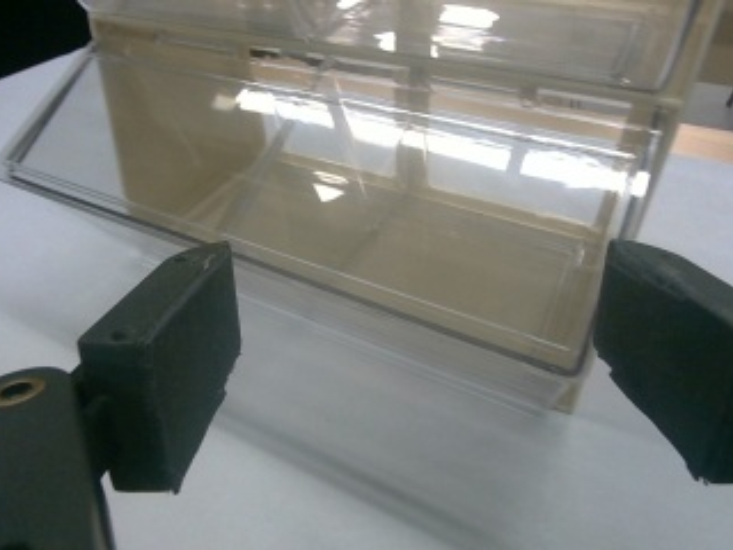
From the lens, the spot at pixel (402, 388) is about 23.0cm away.
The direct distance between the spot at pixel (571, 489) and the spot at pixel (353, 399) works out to 9.7cm.
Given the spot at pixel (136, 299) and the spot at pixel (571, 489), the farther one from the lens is the spot at pixel (571, 489).
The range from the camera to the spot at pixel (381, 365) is 24.0cm.
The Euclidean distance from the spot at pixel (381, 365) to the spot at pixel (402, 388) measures 1.6cm.
